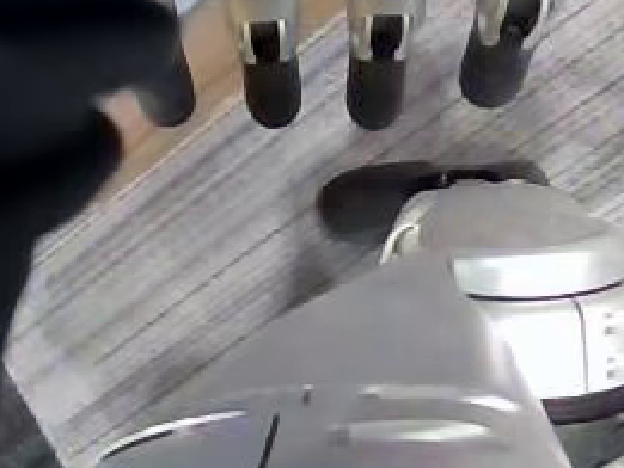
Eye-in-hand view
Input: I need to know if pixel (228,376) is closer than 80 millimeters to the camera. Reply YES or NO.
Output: NO.
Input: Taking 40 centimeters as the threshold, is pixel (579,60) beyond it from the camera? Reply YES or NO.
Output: YES.
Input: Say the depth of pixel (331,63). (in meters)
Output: I'd say 0.616 meters.
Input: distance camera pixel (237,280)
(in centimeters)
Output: The camera is 66.6 centimeters from pixel (237,280).
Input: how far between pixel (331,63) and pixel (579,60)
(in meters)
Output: It's about 0.186 meters.
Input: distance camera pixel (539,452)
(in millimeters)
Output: It's roughly 129 millimeters from the lens.
